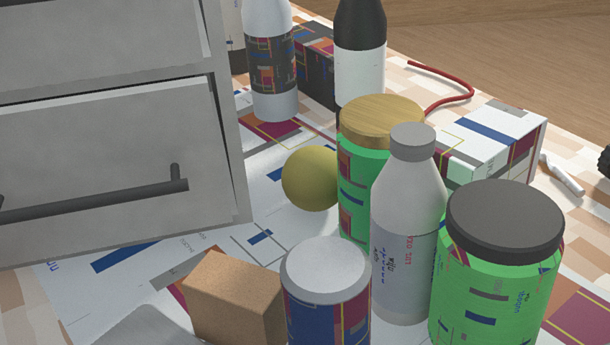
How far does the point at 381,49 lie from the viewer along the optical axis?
1.976 feet

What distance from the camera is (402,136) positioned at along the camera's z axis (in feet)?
1.161

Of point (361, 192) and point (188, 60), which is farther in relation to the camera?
point (361, 192)

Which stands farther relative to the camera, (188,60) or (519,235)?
(188,60)

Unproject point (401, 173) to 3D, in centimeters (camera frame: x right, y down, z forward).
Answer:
(6.4, 0.1, 36.0)

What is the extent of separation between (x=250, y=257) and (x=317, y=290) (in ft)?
0.720

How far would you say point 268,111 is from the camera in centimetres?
69.1

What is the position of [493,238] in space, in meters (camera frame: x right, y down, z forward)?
(0.113, 0.040, 0.325)

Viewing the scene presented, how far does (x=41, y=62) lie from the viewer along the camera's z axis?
396mm

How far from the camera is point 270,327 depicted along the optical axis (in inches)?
15.24

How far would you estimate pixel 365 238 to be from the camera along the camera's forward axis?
47.8cm

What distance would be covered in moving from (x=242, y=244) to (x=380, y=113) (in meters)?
0.186

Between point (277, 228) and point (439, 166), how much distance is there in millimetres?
166

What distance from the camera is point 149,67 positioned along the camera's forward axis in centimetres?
41.7

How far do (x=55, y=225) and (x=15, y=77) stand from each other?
14.2 cm

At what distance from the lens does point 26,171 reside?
0.443 m
